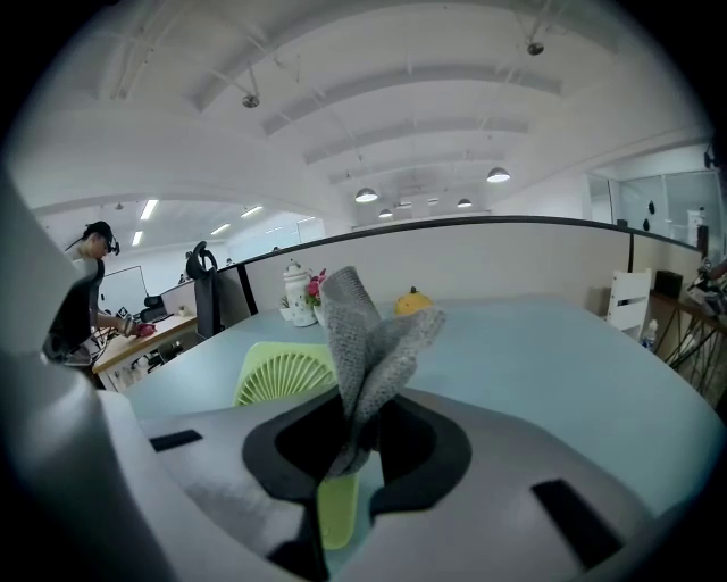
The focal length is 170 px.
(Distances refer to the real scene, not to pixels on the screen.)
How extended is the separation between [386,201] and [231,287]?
5.978 meters

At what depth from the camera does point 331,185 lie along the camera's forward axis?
4.623m

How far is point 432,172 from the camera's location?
14.203ft

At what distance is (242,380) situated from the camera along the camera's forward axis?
144 millimetres

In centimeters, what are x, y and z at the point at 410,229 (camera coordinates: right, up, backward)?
(14.3, 20.7, -49.6)

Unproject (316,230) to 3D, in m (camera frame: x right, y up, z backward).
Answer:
(-1.457, 2.012, -4.907)

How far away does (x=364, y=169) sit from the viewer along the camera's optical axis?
4.188 m

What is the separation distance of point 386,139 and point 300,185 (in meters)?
2.209

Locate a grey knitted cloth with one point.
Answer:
[370, 335]

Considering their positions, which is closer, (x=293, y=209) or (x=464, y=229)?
(x=464, y=229)

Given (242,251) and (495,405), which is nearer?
(495,405)

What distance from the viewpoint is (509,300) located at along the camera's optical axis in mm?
434

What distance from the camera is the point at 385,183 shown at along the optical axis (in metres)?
5.151

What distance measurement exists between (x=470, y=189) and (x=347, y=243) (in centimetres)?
611.8

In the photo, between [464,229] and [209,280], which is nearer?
[464,229]

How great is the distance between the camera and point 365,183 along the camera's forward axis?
492.1cm

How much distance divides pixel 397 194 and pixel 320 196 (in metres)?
2.635

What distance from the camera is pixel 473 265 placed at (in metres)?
0.473
